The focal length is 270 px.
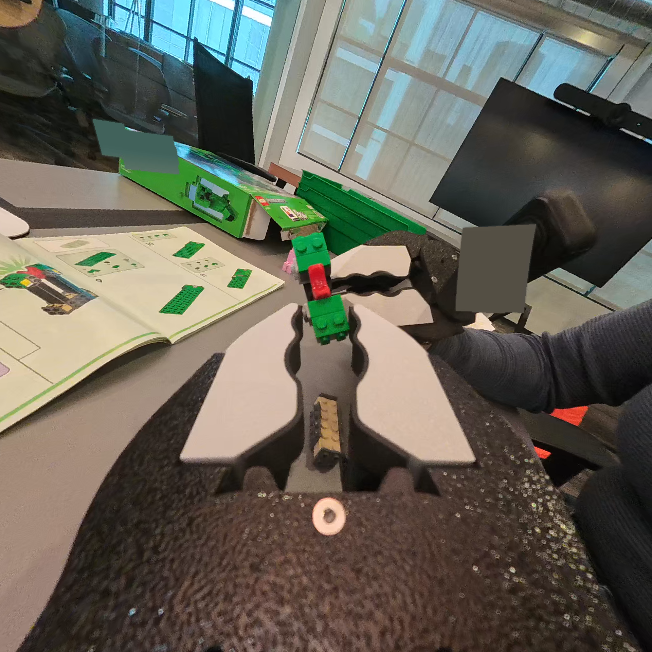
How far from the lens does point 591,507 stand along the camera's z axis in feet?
0.891

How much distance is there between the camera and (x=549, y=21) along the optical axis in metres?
2.793

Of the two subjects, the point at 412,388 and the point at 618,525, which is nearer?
the point at 412,388

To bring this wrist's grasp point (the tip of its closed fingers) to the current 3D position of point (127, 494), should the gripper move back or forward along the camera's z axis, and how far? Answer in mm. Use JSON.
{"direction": "back", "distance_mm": 88}

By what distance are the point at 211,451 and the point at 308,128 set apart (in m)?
4.836

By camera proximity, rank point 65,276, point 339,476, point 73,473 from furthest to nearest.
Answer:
point 65,276, point 339,476, point 73,473

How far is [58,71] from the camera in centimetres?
200.9

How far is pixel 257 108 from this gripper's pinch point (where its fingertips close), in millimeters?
4681

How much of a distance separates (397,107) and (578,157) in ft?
7.582

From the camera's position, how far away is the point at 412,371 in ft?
0.286

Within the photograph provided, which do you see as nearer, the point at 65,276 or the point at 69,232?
the point at 65,276

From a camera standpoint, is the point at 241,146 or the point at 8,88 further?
the point at 8,88

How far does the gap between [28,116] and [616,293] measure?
599.0cm

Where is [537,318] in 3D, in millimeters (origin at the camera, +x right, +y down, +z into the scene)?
(2851, -107, 3683)

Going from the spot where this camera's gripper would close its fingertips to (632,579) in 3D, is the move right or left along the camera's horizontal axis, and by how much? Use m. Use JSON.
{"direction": "right", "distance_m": 0.242}

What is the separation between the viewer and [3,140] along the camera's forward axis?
196.8 cm

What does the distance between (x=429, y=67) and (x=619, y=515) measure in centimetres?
457.6

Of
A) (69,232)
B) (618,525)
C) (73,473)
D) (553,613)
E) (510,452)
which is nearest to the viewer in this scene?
(553,613)

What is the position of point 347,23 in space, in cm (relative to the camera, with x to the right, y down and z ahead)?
(26.1, -372.7, 336.8)

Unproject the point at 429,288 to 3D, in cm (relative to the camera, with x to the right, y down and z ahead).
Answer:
(8.1, -2.9, 21.3)

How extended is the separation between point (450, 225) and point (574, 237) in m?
4.132

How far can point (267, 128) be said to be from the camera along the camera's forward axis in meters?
3.803

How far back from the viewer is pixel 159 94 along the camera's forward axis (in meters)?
2.778

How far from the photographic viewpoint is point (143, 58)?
271.3 centimetres

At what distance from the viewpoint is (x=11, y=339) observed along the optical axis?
0.160 metres

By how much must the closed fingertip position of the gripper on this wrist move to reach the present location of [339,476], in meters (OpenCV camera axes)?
(0.009, 0.111, 0.042)
